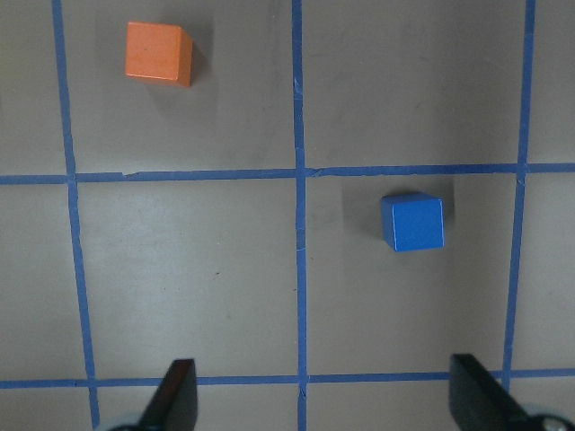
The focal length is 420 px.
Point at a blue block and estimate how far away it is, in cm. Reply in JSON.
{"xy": [411, 217], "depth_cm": 40.2}
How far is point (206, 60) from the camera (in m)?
0.43
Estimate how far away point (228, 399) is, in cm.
48.7
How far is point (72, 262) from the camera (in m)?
0.46
